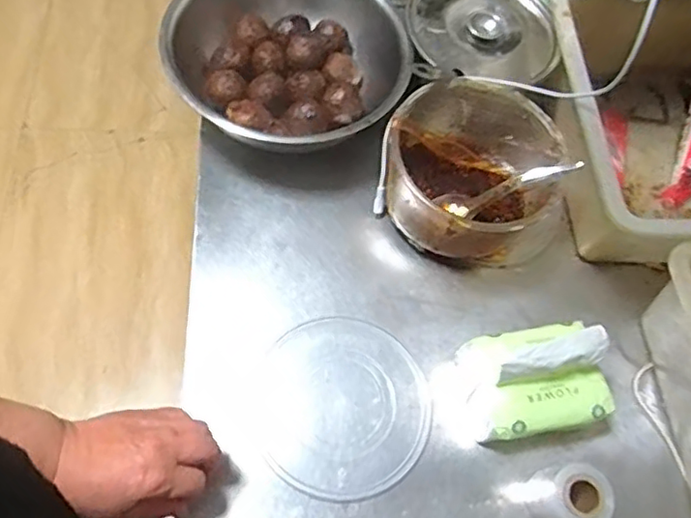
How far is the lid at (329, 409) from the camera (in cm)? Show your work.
Edge pixels: (340, 316), (340, 502)
True size: about 17.5 cm
Size in the image = 502 - 316 = 186 px
Focal length: about 620 px
Depth = focal length * true size / size in the image = 620 * 17.5 / 186 = 58.3 cm
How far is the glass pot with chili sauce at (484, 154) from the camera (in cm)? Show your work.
Edge pixels: (380, 164), (582, 164)
True size: about 21.3 cm
Size in the image = 582 - 380 = 202 px
Depth = focal length * true size / size in the image = 620 * 21.3 / 202 = 65.4 cm
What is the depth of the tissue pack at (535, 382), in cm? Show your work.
Edge pixels: (457, 367), (609, 340)
True size: about 14.0 cm
Size in the image = sqrt((609 - 457)^2 + (367 - 340)^2) = 154 px
Depth = focal length * true size / size in the image = 620 * 14.0 / 154 = 56.4 cm
